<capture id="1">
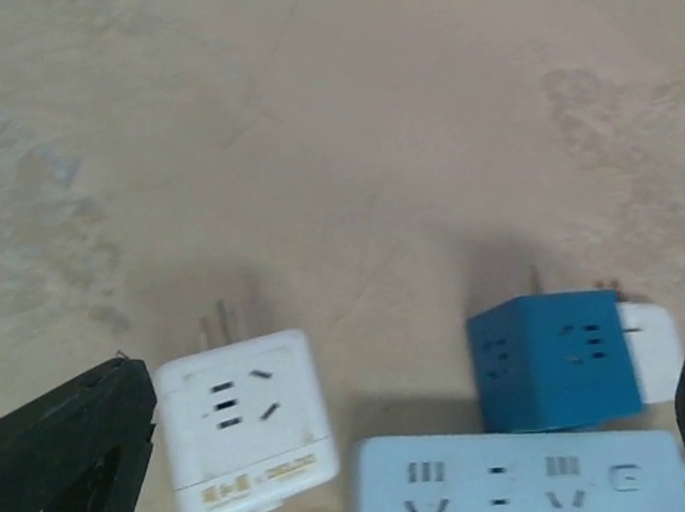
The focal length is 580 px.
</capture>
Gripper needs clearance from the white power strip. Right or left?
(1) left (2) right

(1) left

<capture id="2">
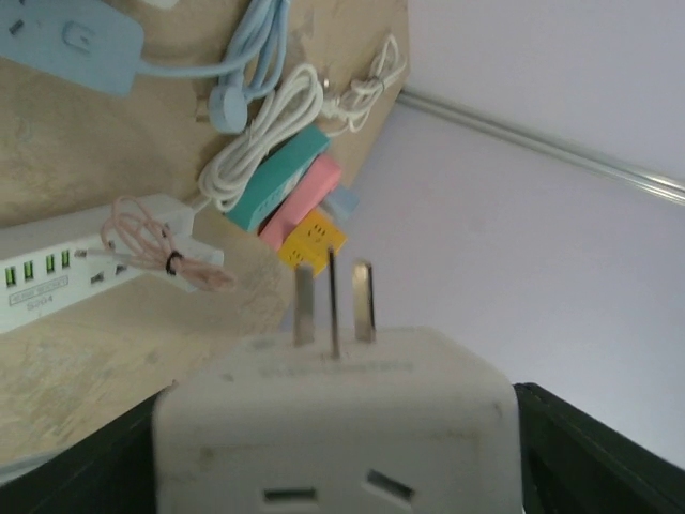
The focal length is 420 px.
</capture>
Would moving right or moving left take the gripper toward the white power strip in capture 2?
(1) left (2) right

(1) left

